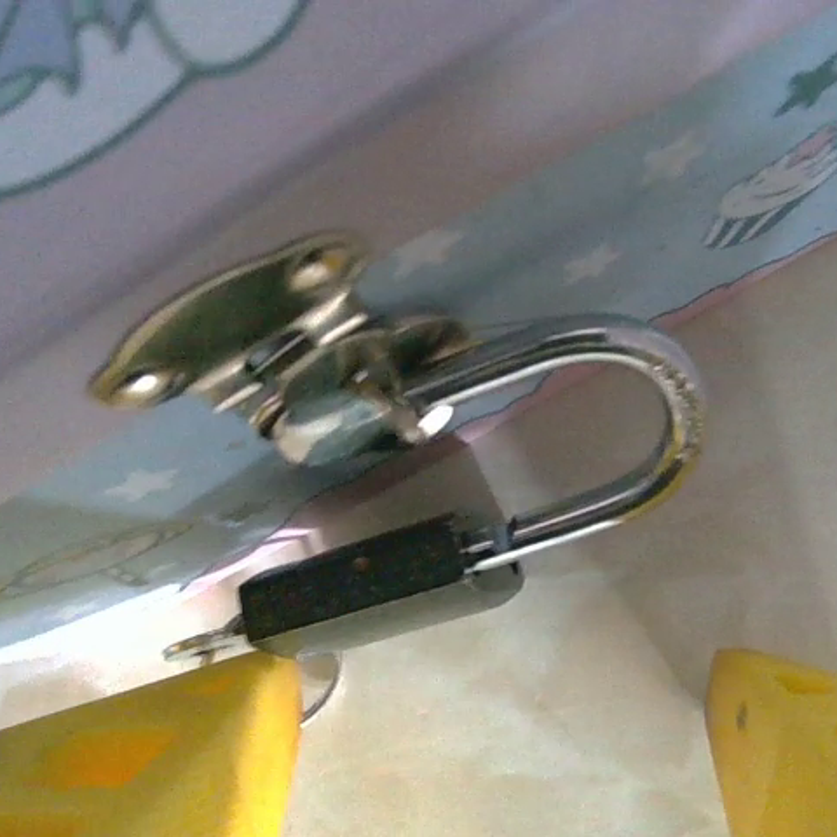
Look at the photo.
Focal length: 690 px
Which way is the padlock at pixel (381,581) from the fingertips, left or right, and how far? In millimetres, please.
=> 16 millimetres to the left
